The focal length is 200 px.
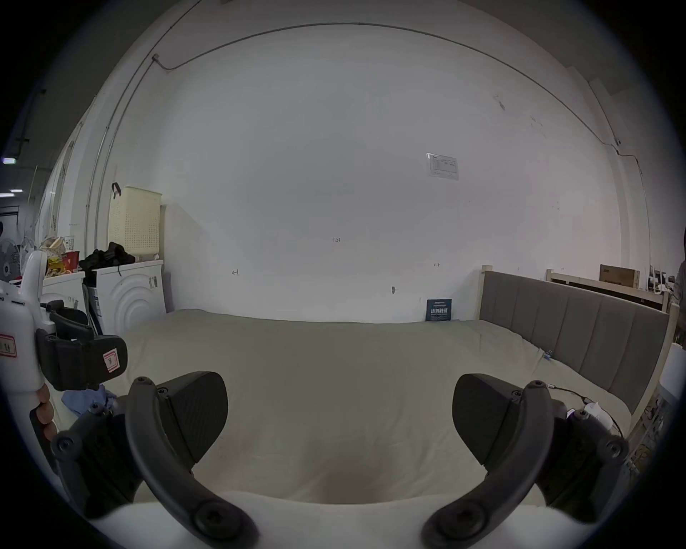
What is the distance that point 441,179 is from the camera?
1.081m

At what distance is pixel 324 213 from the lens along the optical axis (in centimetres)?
112.1

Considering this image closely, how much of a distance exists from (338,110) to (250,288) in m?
1.282

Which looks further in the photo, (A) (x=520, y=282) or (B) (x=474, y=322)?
(B) (x=474, y=322)

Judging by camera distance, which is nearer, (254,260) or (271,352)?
(271,352)

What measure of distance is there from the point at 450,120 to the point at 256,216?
1468 mm

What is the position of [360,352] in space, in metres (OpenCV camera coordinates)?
(0.069, 0.305, 0.761)

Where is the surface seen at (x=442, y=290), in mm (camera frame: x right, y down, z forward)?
(611, 93, 1158)

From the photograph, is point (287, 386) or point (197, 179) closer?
point (287, 386)

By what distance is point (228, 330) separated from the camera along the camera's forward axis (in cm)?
89.4

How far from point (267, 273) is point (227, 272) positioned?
0.946 feet

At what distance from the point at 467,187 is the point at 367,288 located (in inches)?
36.80

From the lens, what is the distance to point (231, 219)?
1132mm

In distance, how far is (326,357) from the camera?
714 mm

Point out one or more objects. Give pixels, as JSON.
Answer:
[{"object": "grey headboard", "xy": [575, 335]}]

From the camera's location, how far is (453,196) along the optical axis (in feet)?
3.579

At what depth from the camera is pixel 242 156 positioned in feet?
3.551

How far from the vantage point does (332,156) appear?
3.544 ft
